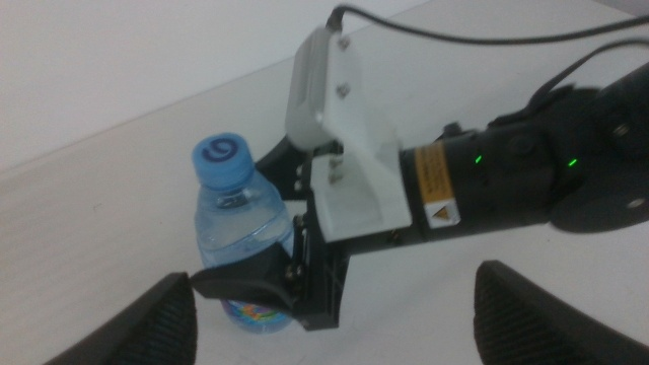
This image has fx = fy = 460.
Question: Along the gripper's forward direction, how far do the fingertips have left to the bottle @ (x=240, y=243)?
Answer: 139 mm

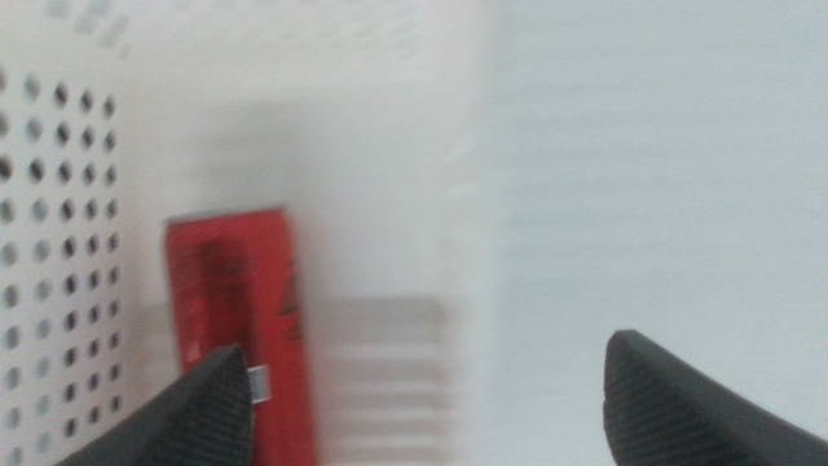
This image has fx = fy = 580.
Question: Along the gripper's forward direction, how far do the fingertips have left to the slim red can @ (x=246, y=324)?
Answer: 100 mm

